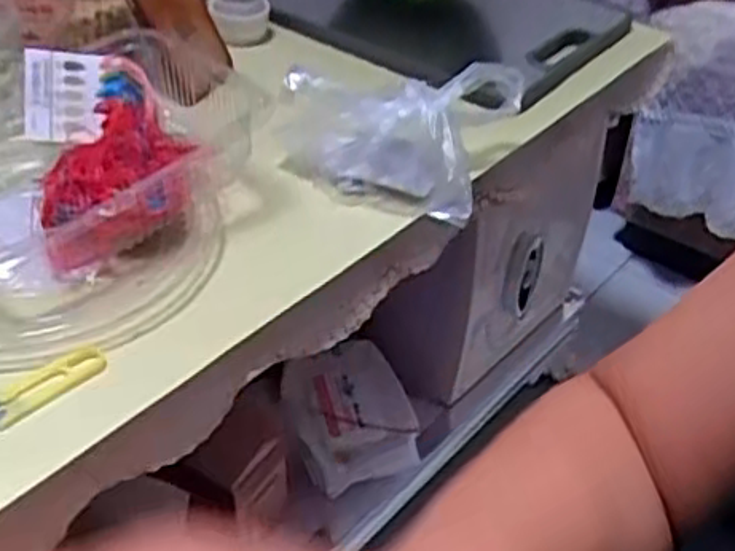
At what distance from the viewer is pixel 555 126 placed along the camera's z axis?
0.806 m

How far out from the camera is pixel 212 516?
2.567 feet

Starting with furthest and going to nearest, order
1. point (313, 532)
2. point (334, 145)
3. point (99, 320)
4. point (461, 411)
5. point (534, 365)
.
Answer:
point (534, 365) → point (461, 411) → point (313, 532) → point (334, 145) → point (99, 320)

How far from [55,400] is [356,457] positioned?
1.404 ft

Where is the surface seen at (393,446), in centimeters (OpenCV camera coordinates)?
(2.5, 17.0, 90.3)

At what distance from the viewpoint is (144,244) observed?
59.2cm

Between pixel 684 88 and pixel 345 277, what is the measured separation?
82.3cm

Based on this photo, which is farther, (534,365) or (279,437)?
(534,365)

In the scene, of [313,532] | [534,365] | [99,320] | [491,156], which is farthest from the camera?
[534,365]

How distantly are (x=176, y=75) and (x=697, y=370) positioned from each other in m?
0.548

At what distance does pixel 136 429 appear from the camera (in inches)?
19.86

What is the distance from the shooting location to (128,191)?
0.548 meters

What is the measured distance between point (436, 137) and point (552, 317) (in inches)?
20.78

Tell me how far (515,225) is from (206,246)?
0.390 m

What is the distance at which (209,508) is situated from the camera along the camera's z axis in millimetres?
775

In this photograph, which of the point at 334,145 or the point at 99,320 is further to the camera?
the point at 334,145

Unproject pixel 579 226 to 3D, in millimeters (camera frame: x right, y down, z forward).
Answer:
(248, -57, 1054)

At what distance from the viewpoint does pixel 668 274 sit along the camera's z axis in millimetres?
1413

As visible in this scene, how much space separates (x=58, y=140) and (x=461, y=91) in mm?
295

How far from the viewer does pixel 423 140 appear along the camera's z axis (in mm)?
665

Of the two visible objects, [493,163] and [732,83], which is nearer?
[493,163]

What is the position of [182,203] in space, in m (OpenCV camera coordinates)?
(-0.124, -0.049, 0.614)

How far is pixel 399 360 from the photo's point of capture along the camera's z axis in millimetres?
1029
